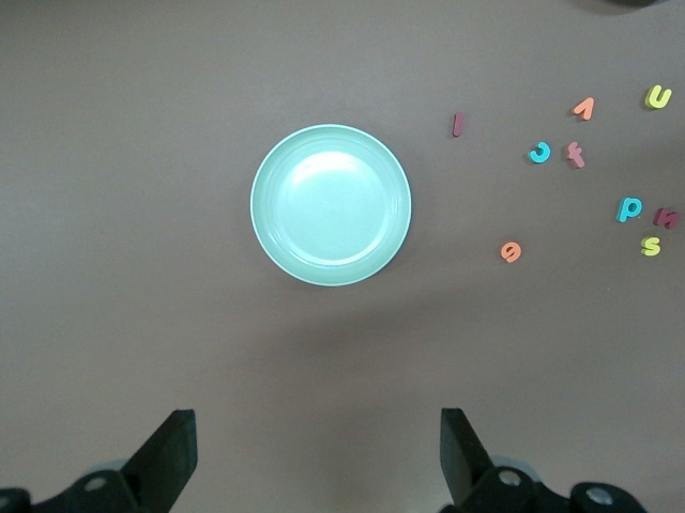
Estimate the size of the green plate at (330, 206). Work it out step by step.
True size ≈ 19.7 cm
Edges: (250, 205), (411, 205)
Size in pixels = 411 - 250 = 161 px
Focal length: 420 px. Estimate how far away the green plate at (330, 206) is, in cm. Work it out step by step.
Distance = focal length * true size / size in pixels = 420 * 19.7 / 161 = 51.4 cm
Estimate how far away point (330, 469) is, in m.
0.605
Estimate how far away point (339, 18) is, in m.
0.490
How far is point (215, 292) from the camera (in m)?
0.554
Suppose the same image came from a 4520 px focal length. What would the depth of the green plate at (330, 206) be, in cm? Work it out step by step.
Distance = focal length * true size / size in pixels = 4520 * 19.7 / 161 = 553.1 cm
